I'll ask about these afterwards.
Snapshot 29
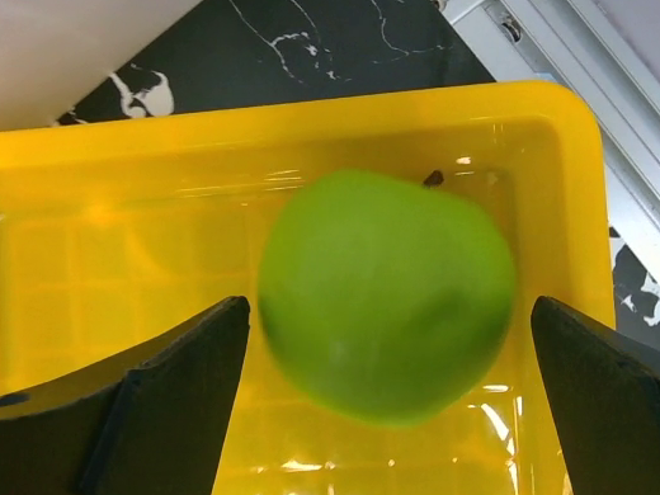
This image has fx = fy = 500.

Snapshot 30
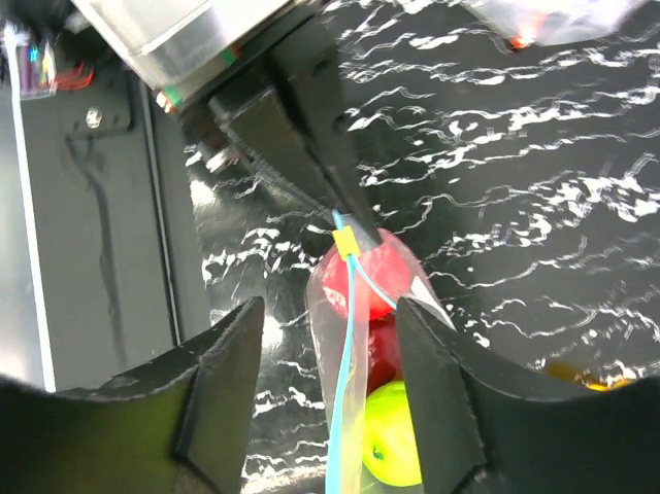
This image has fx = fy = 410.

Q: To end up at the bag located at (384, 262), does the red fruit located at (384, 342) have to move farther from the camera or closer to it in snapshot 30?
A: closer
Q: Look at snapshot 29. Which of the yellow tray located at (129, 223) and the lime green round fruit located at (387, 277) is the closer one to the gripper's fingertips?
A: lime green round fruit
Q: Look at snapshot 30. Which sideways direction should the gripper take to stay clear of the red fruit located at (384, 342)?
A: left
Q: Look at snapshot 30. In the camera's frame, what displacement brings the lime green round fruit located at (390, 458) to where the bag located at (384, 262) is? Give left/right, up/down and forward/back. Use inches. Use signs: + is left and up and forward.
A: +0.5, +6.0, -2.7
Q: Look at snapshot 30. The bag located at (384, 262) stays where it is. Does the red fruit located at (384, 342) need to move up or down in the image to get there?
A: up
